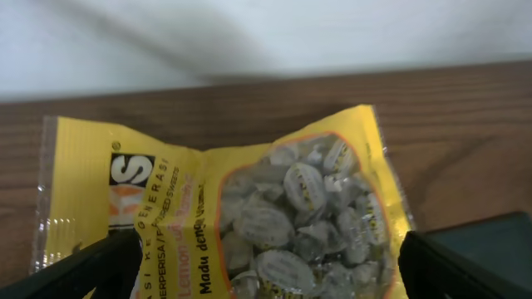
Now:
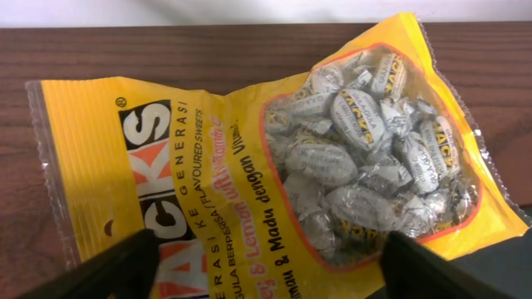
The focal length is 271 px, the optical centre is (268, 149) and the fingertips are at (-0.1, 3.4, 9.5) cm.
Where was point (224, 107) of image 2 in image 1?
[199, 165]
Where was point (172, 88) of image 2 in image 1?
[161, 143]
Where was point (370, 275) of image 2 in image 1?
out of view
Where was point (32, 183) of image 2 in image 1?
[28, 238]
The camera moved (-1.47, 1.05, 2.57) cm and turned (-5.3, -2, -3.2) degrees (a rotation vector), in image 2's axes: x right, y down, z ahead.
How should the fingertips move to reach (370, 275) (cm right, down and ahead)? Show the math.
Same point in image 1: out of view, so can't triangulate
Estimated depth ≈ 9.2 cm
Right of the camera = (x - centre x) × depth / focal length = (370 - 268) × 9.2 / 271 = 3.5 cm
Down from the camera = (y - centre y) × depth / focal length = (275 - 149) × 9.2 / 271 = 4.3 cm
From the fingertips = (right, down, depth) - fingertips = (3.5, 4.3, 9.2) - (-0.1, 3.4, 9.5) = (3.6, 0.9, -0.3) cm
Would the fingertips close on that exact spot? maybe
